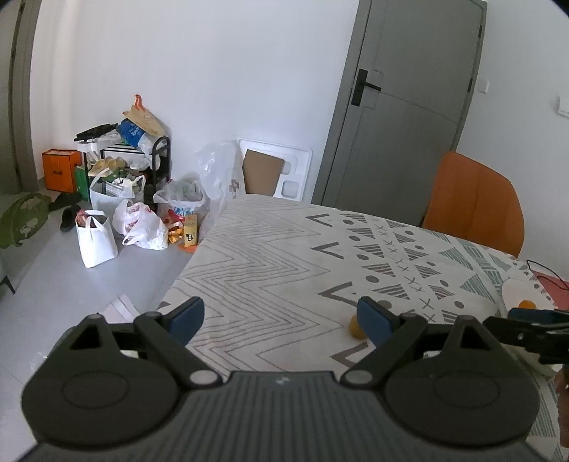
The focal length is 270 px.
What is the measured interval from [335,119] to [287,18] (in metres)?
0.714

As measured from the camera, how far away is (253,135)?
157.1 cm

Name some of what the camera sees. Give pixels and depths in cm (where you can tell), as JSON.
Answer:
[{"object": "cluttered rack", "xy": [155, 161], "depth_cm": 147.7}, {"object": "orange chair", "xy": [473, 202], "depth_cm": 70.7}, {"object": "grey door", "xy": [409, 106], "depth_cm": 137.9}, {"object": "yellow-brown fruit", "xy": [355, 326]}]

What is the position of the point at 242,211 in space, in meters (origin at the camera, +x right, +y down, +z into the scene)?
(-0.064, -0.042, 0.413)

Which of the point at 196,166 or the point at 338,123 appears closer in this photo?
the point at 338,123

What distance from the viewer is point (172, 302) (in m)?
0.237

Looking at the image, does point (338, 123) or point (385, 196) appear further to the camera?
point (385, 196)

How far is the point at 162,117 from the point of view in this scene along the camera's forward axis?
59.43 inches

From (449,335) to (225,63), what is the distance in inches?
67.25

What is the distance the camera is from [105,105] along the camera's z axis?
1.432 metres

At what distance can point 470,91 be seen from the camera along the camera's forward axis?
1.236 m

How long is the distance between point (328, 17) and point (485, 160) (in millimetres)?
1249

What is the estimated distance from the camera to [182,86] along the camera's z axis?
139.9 centimetres

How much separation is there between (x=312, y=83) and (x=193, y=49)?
2.571 feet

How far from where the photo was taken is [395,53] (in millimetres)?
1206

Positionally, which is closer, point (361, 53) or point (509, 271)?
point (509, 271)

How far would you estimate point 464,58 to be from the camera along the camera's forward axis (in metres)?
1.131

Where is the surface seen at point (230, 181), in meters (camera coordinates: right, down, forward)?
(-0.297, -0.320, 1.470)
